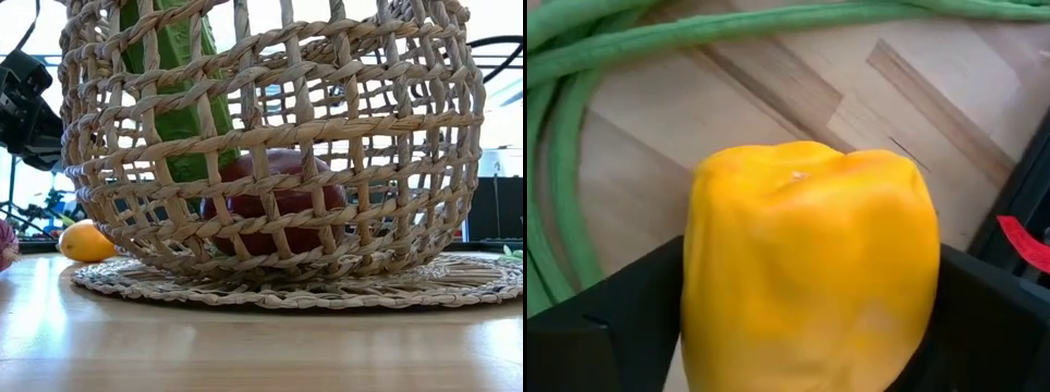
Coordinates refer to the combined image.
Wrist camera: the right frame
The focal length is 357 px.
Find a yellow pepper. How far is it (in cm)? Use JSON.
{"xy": [809, 267], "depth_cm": 7.4}
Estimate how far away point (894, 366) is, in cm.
8.8
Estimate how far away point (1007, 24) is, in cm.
15.9
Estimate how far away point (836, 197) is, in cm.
7.5
